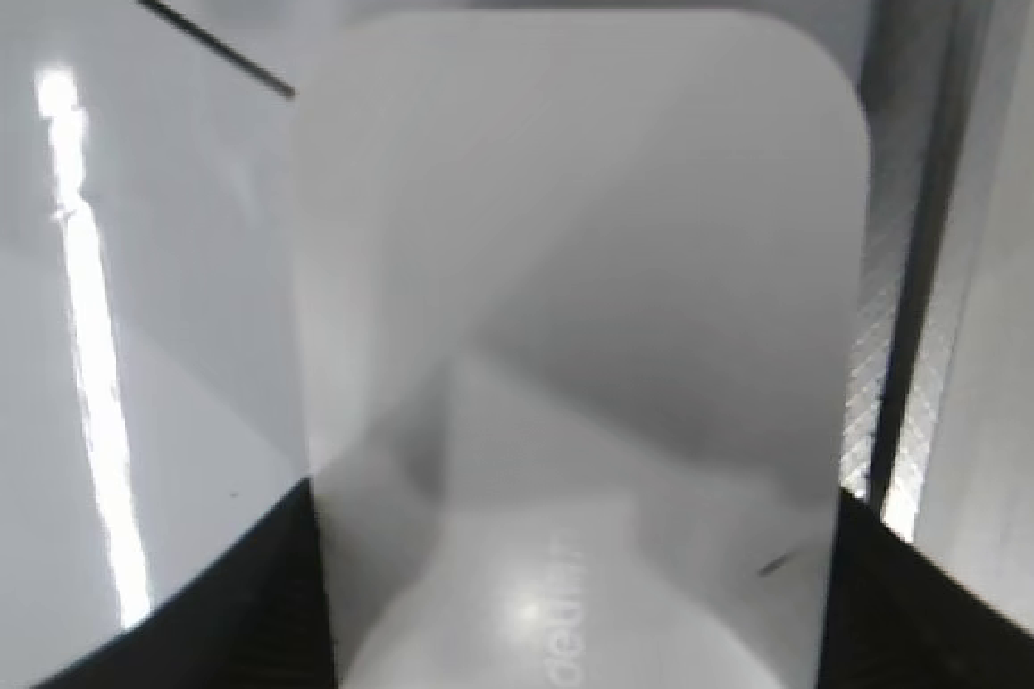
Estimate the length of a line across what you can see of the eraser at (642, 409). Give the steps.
Real size ≈ 6.1 cm
Edge pixels: (306, 409), (843, 409)
Size in pixels = 843 − 306 = 537 px
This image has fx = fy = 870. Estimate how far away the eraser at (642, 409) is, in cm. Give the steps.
Depth = focal length × real size / size in pixels = 870 × 6.1 / 537 = 9.9 cm
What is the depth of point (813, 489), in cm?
9.9
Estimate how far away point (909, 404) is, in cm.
12.8
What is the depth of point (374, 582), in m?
0.11
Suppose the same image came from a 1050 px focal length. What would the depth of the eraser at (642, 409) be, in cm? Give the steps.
Depth = focal length × real size / size in pixels = 1050 × 6.1 / 537 = 11.9 cm
